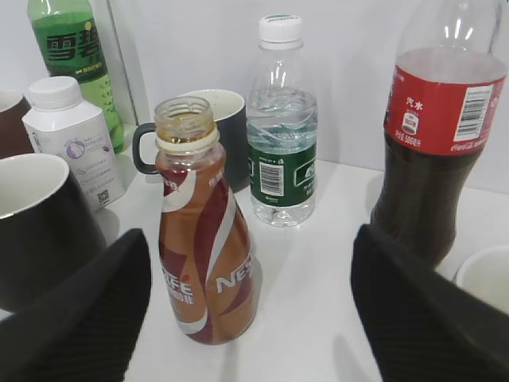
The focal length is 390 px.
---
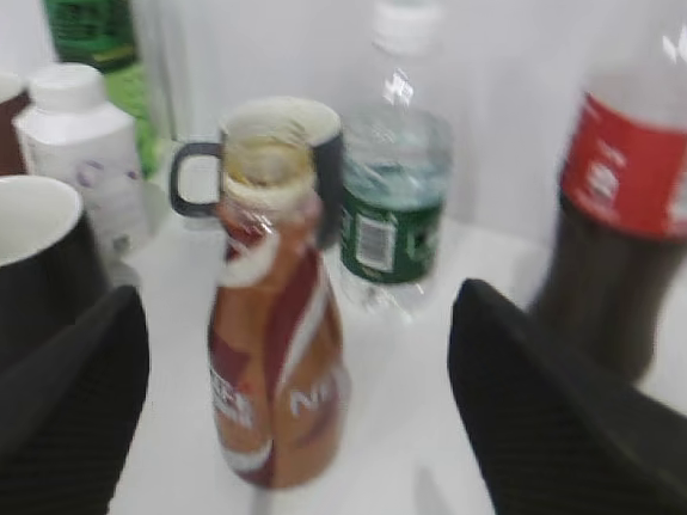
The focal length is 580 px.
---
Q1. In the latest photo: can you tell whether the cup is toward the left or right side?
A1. left

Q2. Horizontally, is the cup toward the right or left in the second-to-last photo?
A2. left

